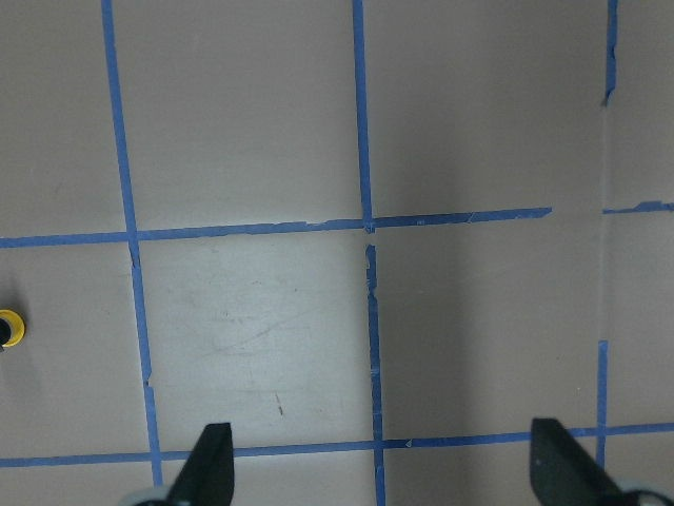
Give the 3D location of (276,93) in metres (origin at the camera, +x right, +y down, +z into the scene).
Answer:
(-0.063, -0.159, 0.481)

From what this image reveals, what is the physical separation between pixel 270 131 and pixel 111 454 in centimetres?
38.4

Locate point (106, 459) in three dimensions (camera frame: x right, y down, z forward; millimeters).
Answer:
(-252, 221, 527)

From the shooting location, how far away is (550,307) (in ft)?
1.680

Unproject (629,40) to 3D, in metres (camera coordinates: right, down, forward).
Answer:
(0.285, -0.211, 0.479)

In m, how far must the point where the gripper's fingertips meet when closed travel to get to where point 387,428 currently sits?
0.390

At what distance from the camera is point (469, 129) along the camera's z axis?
1.601 ft

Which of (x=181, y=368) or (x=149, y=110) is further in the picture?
(x=181, y=368)

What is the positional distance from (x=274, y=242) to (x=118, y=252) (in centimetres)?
15.9

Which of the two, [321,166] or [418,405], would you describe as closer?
[321,166]

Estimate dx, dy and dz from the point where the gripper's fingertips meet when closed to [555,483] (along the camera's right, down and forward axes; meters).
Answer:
(0.044, 0.002, -0.033)

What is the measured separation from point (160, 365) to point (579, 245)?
454mm

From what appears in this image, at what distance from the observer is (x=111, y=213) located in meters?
0.494

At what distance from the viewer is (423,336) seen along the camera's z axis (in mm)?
514

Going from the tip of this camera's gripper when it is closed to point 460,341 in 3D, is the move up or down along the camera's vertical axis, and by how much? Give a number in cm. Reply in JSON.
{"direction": "down", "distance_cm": 3.3}

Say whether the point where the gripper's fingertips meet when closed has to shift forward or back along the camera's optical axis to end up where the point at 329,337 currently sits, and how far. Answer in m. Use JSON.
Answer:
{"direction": "forward", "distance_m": 0.353}

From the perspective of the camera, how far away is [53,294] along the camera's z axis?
503 millimetres

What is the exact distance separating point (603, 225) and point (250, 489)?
1.538ft

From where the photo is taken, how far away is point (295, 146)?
0.488 m

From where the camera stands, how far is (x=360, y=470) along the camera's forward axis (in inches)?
20.95

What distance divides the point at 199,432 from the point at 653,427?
0.493 m

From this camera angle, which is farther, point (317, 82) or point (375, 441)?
point (375, 441)

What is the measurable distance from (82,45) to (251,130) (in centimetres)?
18.0

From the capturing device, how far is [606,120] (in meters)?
0.488

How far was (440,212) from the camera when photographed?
498 mm
